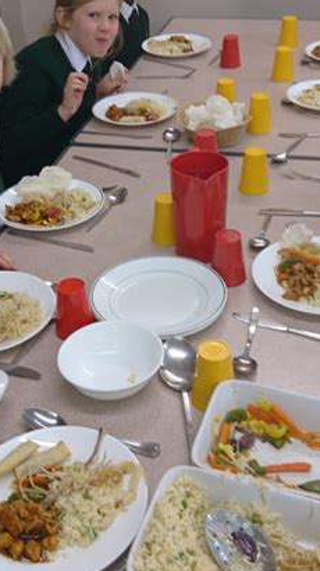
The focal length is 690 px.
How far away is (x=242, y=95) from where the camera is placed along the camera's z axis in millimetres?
2563

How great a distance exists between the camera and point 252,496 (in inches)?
38.8

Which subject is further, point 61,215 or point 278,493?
point 61,215

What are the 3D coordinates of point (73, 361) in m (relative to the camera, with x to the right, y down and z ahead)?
(-0.16, 0.14, 1.27)

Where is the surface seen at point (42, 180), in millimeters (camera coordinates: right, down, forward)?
(-325, -291, 1877)

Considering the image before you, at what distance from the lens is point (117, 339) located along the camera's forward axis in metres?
1.31

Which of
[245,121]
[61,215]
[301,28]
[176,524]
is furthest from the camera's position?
[301,28]

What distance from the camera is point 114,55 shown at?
3.20m

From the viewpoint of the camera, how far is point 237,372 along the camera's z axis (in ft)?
4.18

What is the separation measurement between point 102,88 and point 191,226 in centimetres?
131

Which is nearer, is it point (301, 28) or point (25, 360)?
point (25, 360)

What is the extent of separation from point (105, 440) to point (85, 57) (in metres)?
2.02

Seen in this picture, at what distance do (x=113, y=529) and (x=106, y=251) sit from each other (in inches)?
32.5

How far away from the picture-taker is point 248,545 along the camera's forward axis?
95 centimetres

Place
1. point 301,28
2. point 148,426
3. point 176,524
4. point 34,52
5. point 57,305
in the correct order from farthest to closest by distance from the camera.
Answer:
point 301,28 > point 34,52 > point 57,305 > point 148,426 > point 176,524

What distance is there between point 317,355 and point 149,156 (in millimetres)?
1060

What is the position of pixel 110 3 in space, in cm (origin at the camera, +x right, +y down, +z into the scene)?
(-19, -108, 258)

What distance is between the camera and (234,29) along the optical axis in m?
3.32

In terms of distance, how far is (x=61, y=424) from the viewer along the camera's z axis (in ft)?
3.85

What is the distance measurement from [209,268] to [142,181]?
58 cm

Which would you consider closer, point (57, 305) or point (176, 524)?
point (176, 524)

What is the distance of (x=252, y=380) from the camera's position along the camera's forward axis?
1.27m

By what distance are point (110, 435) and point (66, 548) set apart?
220 millimetres
